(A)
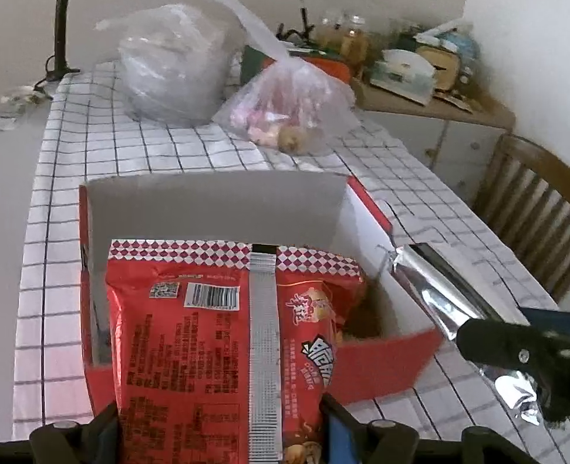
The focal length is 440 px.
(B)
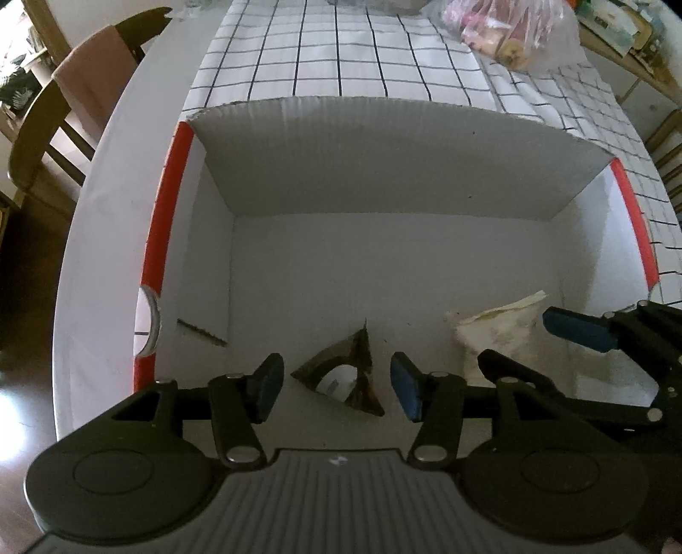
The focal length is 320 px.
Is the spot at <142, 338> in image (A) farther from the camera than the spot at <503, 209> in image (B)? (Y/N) N
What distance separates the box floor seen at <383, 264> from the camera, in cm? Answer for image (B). 23.0 cm
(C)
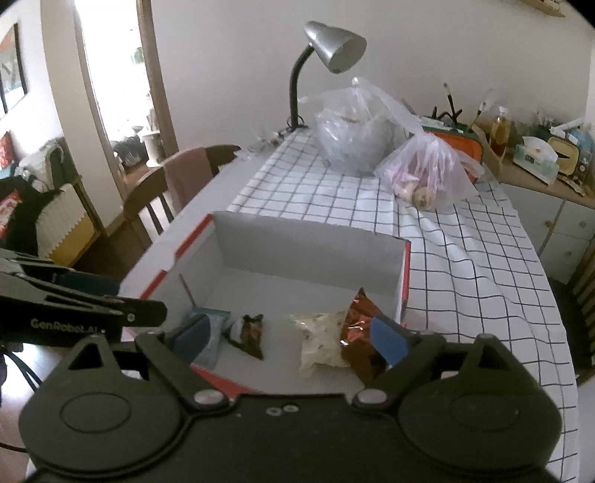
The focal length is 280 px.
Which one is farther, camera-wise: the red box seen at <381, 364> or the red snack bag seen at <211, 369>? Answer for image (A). The red box
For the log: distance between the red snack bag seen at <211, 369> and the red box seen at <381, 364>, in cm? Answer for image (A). 22.0 cm
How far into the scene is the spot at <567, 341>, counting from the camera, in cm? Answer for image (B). 21.3 cm
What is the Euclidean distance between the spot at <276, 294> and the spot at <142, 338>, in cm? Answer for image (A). 4.9 cm
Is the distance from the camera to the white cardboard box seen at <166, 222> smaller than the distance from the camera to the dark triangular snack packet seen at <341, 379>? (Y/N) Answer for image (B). Y
